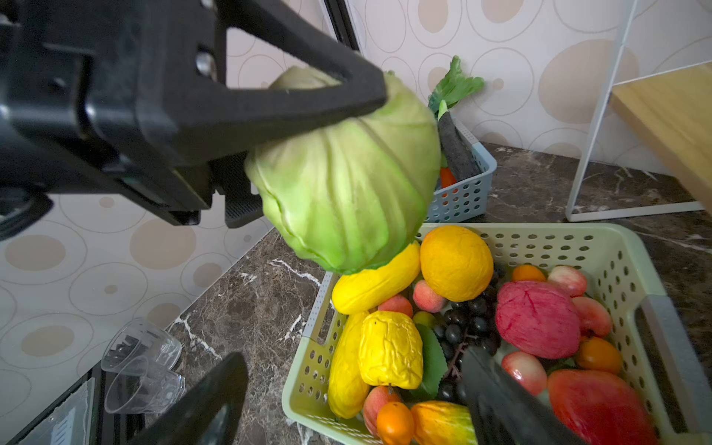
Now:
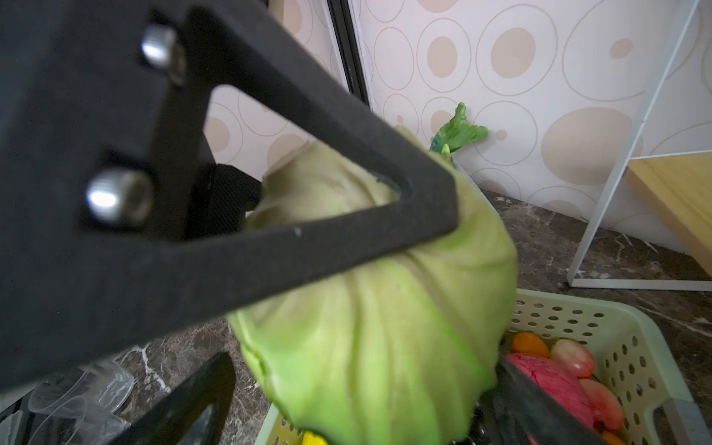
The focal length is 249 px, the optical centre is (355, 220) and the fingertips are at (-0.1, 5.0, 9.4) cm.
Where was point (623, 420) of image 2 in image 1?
[611, 326]
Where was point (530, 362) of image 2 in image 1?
[524, 285]
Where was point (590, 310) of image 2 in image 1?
[580, 234]
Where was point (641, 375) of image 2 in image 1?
[624, 283]
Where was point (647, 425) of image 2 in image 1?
[629, 324]
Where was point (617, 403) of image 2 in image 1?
[606, 313]
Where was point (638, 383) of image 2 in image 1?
[622, 291]
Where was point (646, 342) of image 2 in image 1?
[628, 253]
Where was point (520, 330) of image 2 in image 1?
[519, 264]
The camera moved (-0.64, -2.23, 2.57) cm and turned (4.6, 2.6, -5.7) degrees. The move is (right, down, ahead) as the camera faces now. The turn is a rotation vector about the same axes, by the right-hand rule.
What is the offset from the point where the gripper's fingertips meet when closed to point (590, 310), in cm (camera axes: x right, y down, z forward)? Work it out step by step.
Match in image 1: (580, 234)
Lens distortion: small, but non-square pixels can throw off triangulation
Estimated depth ~ 22.0 cm
Right of the camera ~ 20.9 cm
Down from the camera ~ 7.5 cm
From the fingertips = (right, down, depth) - fingertips = (20.9, 7.5, 22.0) - (-0.1, 5.0, 9.4) = (21.0, 2.5, 12.6) cm
Between the fingers? no
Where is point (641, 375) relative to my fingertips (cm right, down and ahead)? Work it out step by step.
Match in image 1: (624, 283)
Lens distortion: small, but non-square pixels can throw off triangulation
Estimated depth ~ 19.1 cm
Right of the camera ~ 22.1 cm
Down from the camera ~ 11.2 cm
From the fingertips = (right, down, depth) - fingertips = (22.1, 11.2, 19.1) - (-0.1, 5.0, 9.4) = (22.2, 6.2, 9.7) cm
Between the fingers? no
